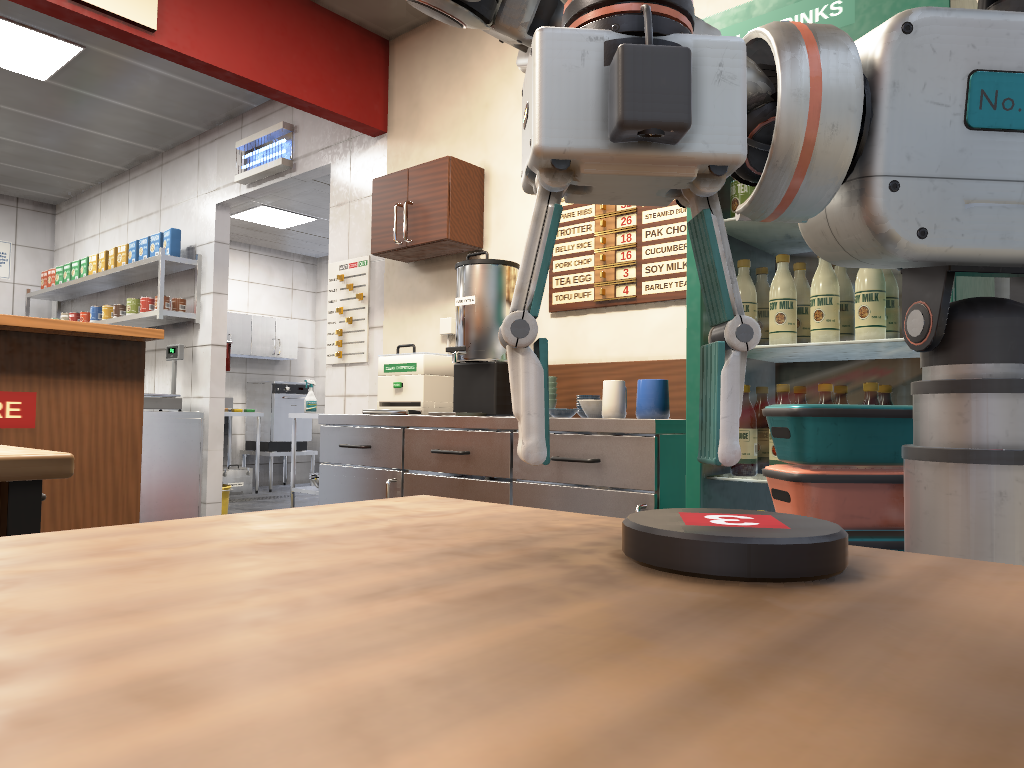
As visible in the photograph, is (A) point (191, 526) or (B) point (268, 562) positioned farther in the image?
(A) point (191, 526)

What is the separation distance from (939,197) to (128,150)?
18.050 ft

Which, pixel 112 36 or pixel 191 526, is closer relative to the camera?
pixel 191 526

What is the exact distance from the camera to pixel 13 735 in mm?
134

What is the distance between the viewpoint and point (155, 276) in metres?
5.04

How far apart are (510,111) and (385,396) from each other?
127.6 centimetres

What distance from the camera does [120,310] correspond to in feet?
16.26

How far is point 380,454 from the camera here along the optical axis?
2646 mm

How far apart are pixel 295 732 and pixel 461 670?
4.5cm

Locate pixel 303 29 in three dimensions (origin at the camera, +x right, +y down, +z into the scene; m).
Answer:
(-0.901, -1.531, 3.164)

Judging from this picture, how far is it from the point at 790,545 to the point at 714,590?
3.5cm

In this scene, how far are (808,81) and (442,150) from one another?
273.3cm

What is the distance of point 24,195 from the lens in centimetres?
617.3

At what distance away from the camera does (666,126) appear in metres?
0.30

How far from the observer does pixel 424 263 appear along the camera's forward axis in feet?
10.84

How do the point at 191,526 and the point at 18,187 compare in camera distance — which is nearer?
the point at 191,526

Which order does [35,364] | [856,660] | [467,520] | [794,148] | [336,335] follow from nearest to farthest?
1. [856,660]
2. [467,520]
3. [794,148]
4. [35,364]
5. [336,335]

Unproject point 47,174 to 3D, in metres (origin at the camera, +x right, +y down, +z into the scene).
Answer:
(-3.559, -1.605, 5.612)

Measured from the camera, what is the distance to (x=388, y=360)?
3.01 m

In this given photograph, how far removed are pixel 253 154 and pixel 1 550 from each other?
4.36m

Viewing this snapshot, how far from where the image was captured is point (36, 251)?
6.33 meters

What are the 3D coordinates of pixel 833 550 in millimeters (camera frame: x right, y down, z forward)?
(120, 62, 273)

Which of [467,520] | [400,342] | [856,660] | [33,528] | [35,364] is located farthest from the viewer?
[400,342]
